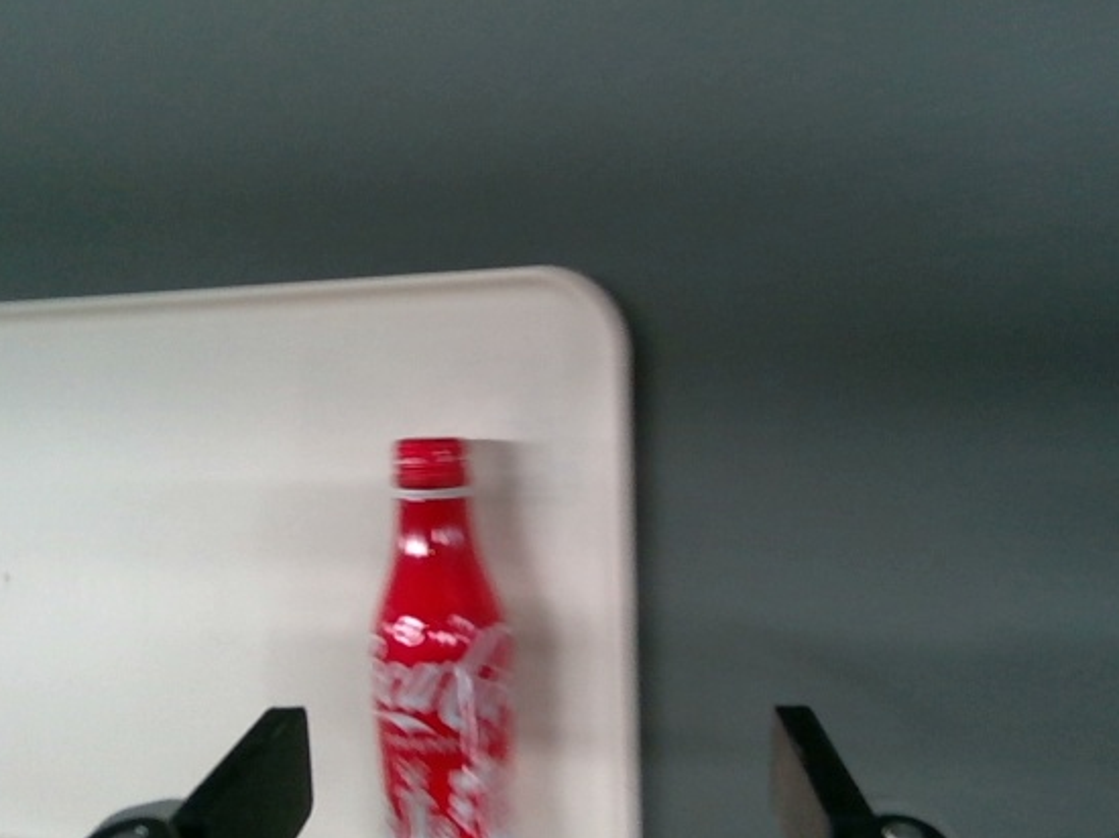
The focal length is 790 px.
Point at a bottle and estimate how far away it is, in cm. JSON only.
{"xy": [444, 676], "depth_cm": 28.2}
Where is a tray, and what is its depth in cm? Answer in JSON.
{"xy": [145, 574], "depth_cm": 36.6}
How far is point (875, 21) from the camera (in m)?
0.294
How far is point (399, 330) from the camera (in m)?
0.337
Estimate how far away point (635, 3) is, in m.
0.312
